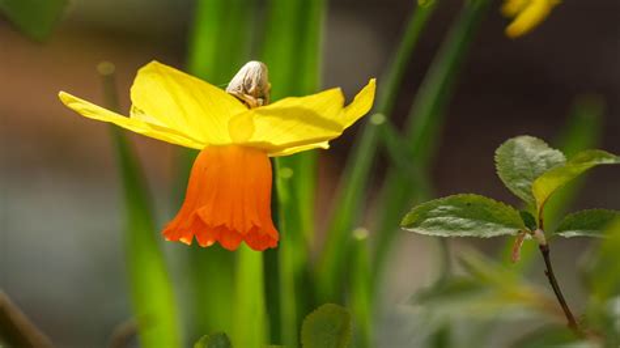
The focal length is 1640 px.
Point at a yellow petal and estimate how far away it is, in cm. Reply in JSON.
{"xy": [128, 122], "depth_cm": 37.4}
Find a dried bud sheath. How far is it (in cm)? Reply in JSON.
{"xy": [251, 84], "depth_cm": 39.0}
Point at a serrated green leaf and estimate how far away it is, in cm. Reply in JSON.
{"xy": [463, 217], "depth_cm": 33.2}
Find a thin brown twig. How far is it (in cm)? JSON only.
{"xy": [557, 289], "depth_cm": 33.1}
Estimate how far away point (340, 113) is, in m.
0.36
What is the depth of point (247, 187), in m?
0.40
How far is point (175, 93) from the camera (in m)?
0.37
